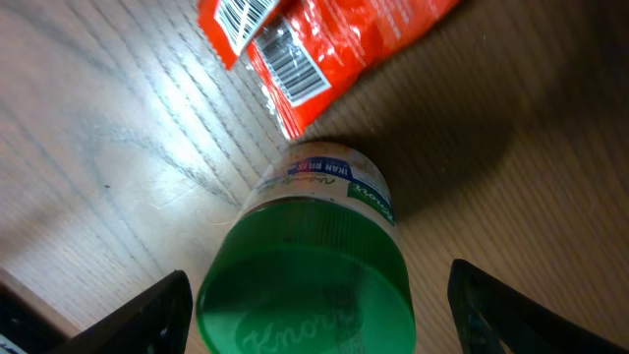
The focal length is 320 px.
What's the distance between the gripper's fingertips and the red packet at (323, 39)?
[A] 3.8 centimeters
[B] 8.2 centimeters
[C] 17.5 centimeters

B

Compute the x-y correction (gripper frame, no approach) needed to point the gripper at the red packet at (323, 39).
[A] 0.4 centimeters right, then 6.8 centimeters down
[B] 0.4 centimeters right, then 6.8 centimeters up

B

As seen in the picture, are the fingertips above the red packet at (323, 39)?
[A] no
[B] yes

A

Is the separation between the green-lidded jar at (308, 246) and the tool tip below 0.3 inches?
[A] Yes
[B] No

B

